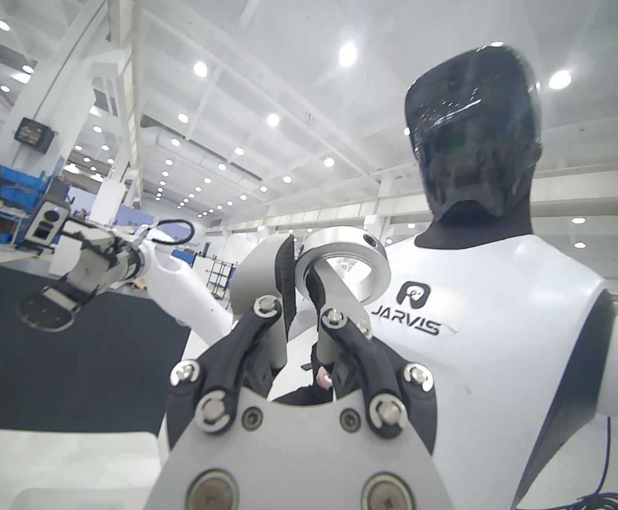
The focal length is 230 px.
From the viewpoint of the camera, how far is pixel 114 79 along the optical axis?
436.0 cm

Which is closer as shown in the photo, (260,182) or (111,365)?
(111,365)

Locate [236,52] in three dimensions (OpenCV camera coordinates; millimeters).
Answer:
(-1237, -3911, 4170)

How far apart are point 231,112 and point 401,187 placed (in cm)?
466.2

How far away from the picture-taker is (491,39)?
9.243 feet

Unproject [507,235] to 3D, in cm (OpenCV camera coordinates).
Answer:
(25.9, -2.8, 27.7)

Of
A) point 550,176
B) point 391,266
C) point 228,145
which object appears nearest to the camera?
point 391,266

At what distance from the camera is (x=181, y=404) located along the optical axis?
0.204 ft

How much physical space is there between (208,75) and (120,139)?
364.2 cm

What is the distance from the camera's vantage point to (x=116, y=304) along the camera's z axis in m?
0.921

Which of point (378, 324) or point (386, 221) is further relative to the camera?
point (386, 221)

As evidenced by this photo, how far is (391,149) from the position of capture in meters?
5.380

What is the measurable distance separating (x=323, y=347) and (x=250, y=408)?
3.8cm

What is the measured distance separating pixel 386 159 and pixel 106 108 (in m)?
7.067

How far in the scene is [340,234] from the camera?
0.402 feet

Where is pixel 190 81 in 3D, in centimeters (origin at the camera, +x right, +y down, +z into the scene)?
(-255.5, -406.0, 507.5)

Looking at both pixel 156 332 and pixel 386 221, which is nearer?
pixel 156 332

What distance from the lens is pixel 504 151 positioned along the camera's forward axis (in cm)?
26.2

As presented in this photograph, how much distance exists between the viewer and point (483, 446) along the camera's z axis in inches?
6.78

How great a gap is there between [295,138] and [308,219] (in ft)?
9.303

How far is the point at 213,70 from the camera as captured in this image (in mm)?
4717

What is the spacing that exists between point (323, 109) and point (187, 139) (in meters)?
4.454

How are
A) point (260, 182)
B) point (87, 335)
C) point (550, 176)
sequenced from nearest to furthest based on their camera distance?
point (87, 335)
point (550, 176)
point (260, 182)
